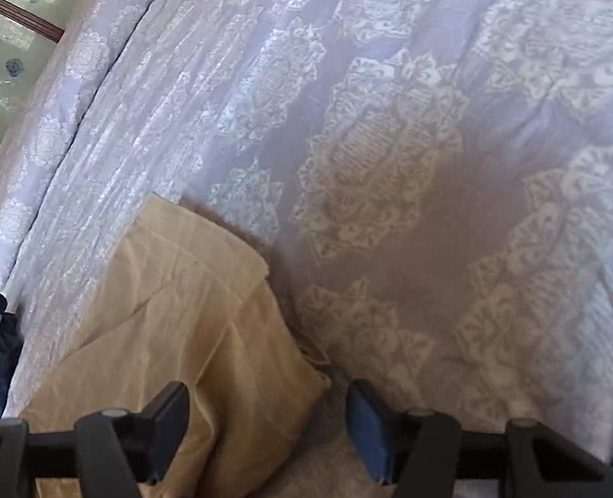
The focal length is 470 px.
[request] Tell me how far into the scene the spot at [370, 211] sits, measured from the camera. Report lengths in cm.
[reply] approximately 19.4 cm
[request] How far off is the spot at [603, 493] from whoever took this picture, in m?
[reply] approximately 0.057 m
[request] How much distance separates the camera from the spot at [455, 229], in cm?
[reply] approximately 15.6 cm
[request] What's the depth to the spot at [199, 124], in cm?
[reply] approximately 38.0 cm
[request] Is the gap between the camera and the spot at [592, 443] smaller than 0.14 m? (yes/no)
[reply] yes
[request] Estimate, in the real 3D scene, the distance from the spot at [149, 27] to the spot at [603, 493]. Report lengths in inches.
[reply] approximately 34.5 in
